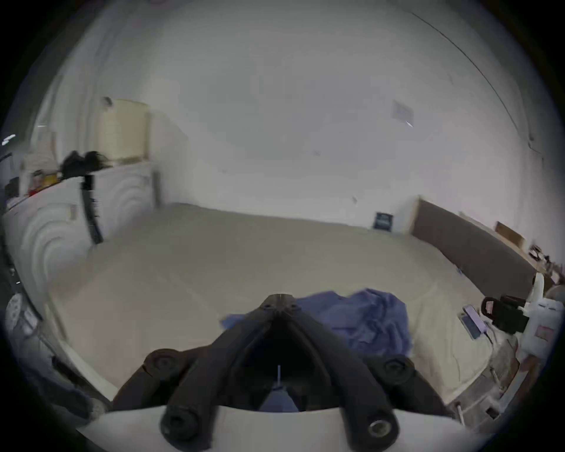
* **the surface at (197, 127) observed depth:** 0.985 m
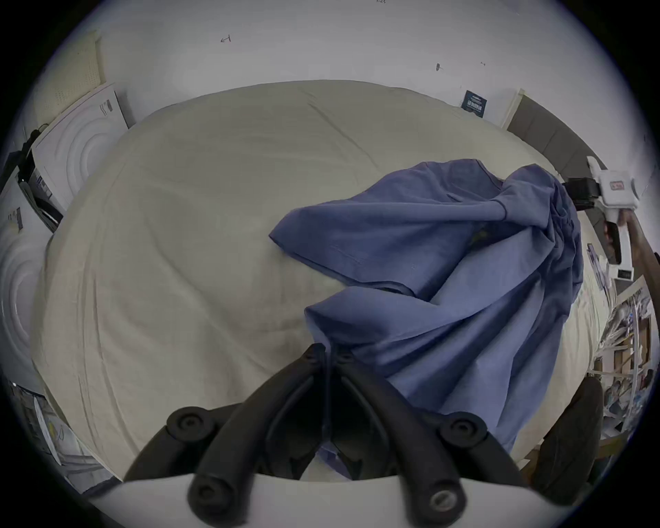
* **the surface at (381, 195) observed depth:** 0.178 m
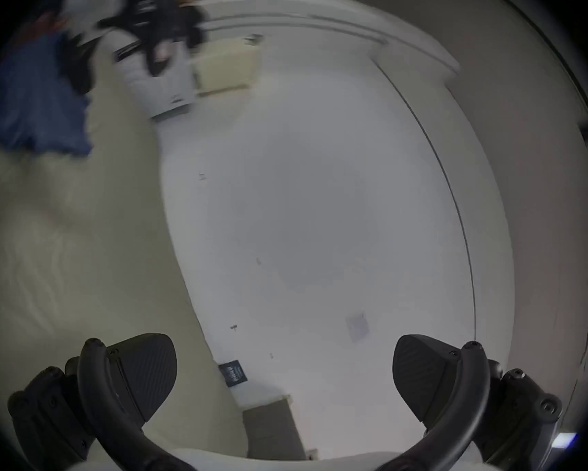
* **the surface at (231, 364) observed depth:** 1.002 m
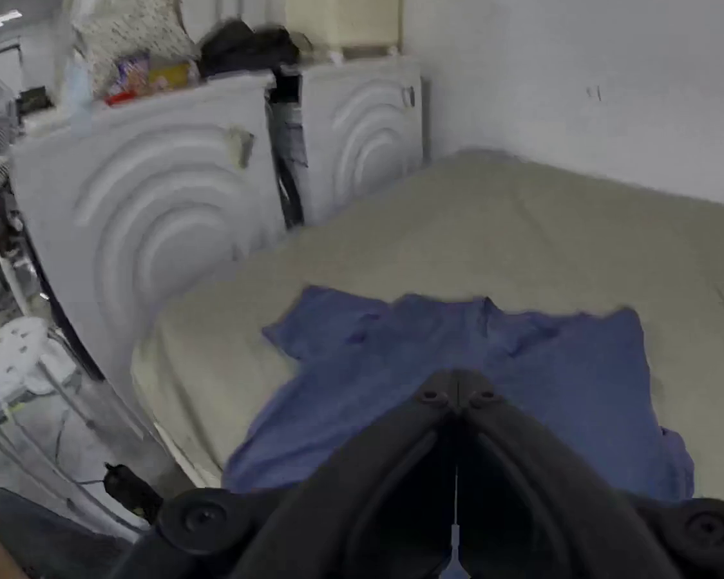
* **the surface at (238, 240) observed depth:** 0.802 m
